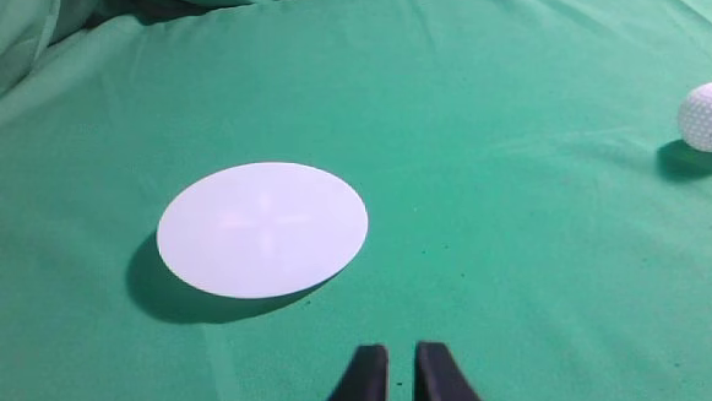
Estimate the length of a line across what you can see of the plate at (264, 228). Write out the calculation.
Actual size ≈ 11.7 cm
Edge pixels: (157, 237), (367, 222)
Size in the image = √((367 − 157)² + (237 − 222)²) = 211 px
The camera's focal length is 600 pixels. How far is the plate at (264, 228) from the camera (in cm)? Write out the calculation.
Distance = focal length × actual size ÷ size in the image = 600 × 11.7 ÷ 211 = 33.3 cm
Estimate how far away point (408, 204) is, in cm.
36.0
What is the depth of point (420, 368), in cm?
10.5
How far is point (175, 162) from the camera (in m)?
0.425
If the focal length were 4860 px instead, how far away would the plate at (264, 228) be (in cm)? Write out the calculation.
Distance = focal length × actual size ÷ size in the image = 4860 × 11.7 ÷ 211 = 269.5 cm
